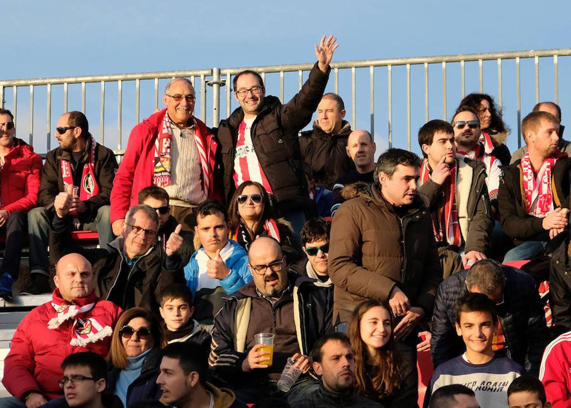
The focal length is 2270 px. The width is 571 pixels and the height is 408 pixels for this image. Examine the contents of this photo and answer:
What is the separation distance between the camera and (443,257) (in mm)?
17469

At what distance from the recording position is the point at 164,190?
1927 cm

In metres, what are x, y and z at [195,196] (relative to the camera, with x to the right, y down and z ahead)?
(-0.79, -0.06, 19.95)

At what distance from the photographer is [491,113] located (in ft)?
70.1

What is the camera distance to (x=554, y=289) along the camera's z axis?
15609mm

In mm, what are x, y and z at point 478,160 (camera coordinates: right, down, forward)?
(1591, -357, 18734)

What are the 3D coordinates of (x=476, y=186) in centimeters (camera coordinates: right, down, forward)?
(155, -15, 1842)

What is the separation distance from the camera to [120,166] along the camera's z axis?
20297mm

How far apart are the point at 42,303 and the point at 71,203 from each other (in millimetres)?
916

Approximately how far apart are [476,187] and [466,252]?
0.75 meters

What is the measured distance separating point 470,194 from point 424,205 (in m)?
3.00

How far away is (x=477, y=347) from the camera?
45.2 ft

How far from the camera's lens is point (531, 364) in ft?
47.4

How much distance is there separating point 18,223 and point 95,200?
0.88 m

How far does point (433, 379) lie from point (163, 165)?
21.4ft

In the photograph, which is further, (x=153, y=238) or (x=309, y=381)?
(x=153, y=238)

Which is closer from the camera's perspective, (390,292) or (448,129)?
(390,292)

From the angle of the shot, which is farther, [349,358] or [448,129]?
[448,129]

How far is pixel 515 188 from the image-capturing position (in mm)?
18625

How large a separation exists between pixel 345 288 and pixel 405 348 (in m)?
0.56

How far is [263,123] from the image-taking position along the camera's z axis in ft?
64.8

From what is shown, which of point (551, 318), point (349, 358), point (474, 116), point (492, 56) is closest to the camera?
point (349, 358)

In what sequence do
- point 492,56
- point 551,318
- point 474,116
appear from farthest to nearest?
point 492,56 → point 474,116 → point 551,318
